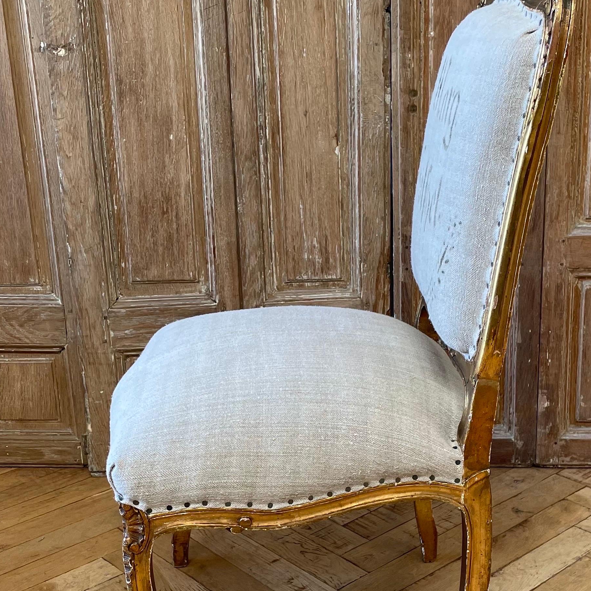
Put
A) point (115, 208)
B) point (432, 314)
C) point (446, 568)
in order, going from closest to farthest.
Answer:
1. point (432, 314)
2. point (446, 568)
3. point (115, 208)

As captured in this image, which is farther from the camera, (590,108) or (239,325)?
(590,108)

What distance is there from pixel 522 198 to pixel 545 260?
0.86 m

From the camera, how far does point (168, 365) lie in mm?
1227

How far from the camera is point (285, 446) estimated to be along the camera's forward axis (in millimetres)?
1077

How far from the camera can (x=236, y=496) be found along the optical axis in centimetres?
108

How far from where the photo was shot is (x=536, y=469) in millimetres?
1982

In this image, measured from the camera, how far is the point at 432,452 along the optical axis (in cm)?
111

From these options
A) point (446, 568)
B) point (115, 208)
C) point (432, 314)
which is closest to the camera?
point (432, 314)

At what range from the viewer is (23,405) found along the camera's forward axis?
82.3 inches

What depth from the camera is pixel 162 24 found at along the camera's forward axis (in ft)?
6.11

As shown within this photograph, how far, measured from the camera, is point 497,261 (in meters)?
1.10

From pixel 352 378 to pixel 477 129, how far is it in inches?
14.1

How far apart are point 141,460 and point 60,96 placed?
3.49 ft

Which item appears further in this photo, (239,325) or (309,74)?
(309,74)

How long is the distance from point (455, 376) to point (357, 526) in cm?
64

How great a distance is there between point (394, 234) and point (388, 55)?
0.37m

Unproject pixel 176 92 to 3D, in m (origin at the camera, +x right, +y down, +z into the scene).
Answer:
(-0.25, -0.42, 1.89)

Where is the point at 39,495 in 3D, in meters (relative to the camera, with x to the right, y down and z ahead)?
(-0.58, 0.45, 1.97)

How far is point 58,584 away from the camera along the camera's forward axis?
1614 mm

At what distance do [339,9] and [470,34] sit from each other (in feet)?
1.96

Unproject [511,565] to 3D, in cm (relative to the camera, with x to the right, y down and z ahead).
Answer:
(41, 51, 159)
